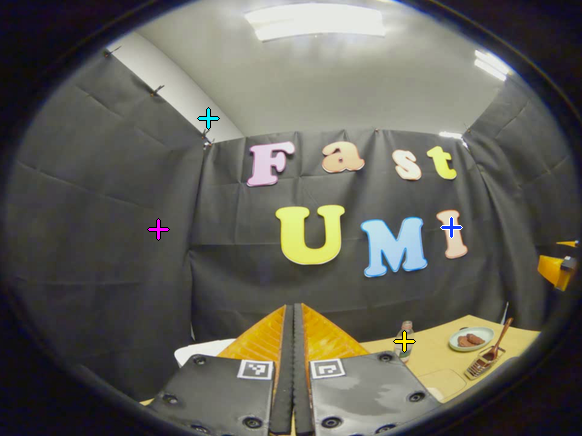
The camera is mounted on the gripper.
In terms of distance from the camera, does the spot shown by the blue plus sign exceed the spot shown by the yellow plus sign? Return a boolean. True
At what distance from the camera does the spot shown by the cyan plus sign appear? 2.037 metres
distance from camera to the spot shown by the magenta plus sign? 0.832 metres
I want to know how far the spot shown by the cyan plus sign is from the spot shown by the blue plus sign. 2.780 metres
